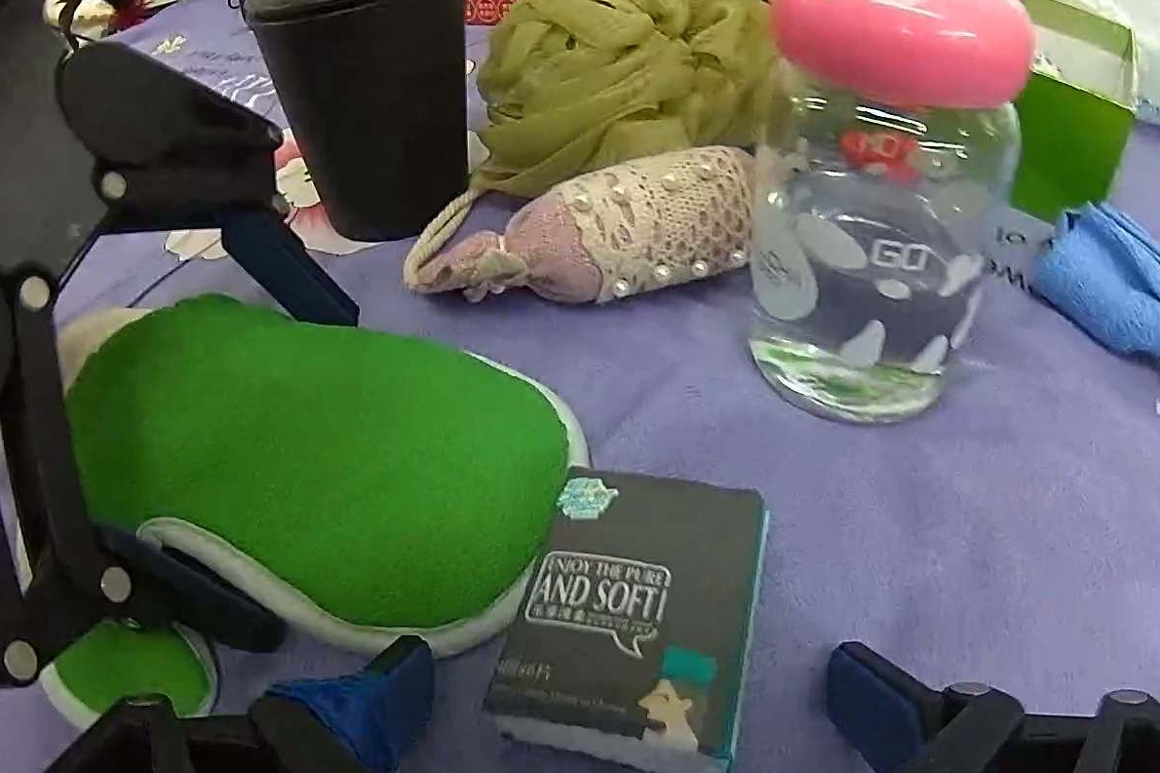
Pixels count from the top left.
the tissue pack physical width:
1.8 inches
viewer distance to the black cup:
8.6 inches
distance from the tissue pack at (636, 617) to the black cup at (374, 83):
8.2 inches
